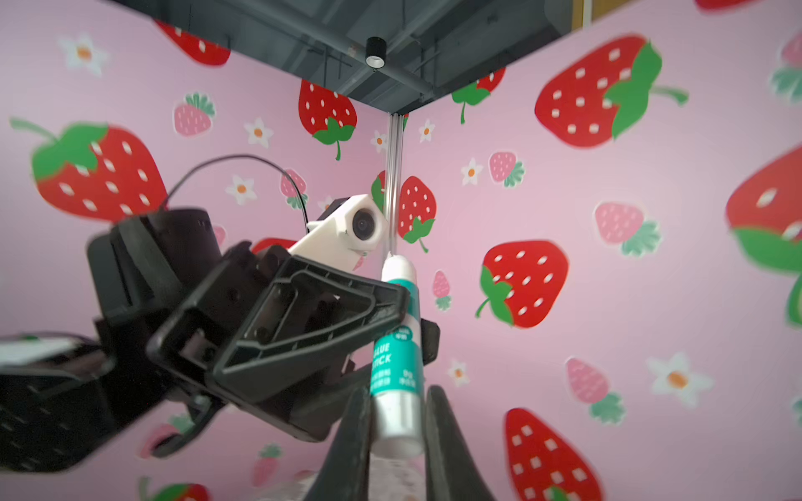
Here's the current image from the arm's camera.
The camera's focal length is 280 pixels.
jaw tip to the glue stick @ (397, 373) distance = 1.0 centimetres.
